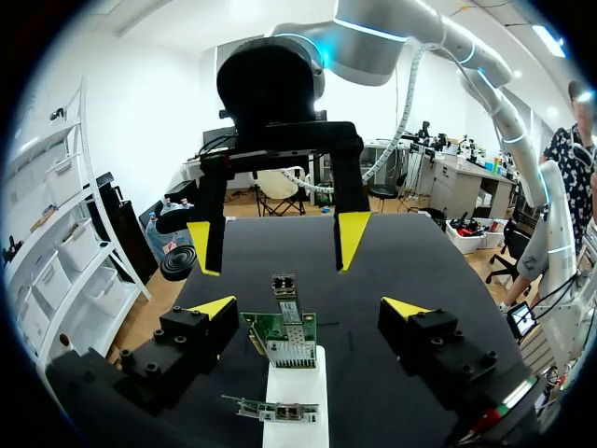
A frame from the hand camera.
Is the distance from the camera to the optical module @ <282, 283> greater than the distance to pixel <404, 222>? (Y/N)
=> N.
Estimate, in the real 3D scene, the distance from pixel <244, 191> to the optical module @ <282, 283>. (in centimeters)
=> 315.8 centimeters.
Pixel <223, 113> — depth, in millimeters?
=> 171 millimeters.
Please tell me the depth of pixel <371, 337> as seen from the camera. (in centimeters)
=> 26.3 centimeters.
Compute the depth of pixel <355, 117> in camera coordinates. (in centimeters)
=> 238.6 centimeters.
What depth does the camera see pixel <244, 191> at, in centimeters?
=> 305.3 centimeters.
